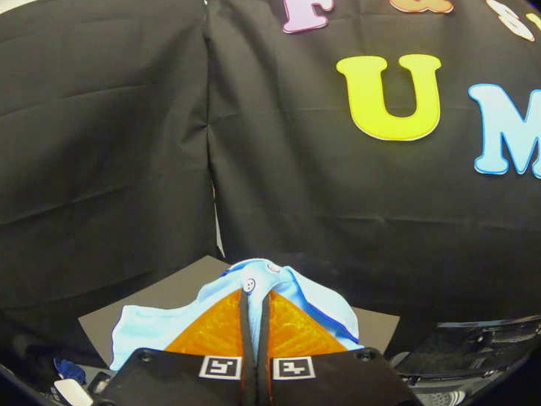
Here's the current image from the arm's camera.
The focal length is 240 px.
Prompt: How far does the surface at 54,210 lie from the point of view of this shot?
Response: About 49.5 cm.

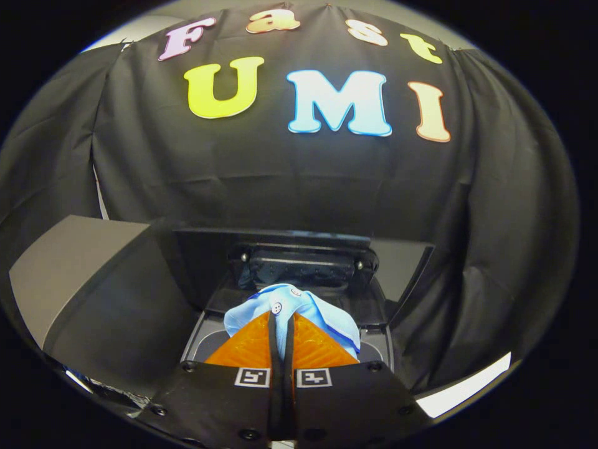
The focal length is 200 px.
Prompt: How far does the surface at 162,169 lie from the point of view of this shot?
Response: About 67.3 cm.

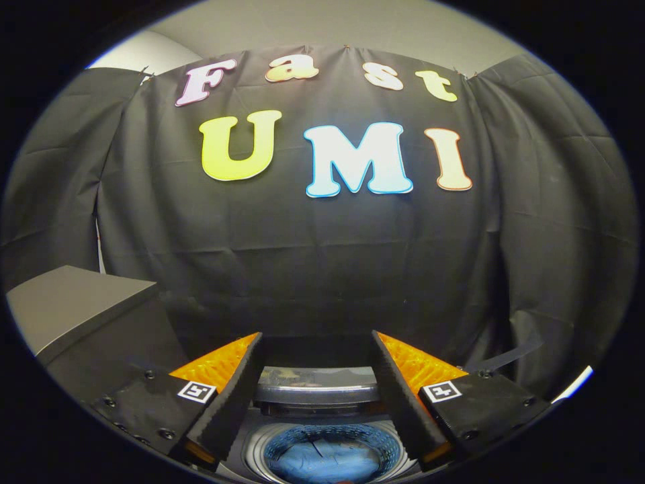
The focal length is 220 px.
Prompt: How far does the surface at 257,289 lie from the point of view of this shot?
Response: About 73.8 cm.

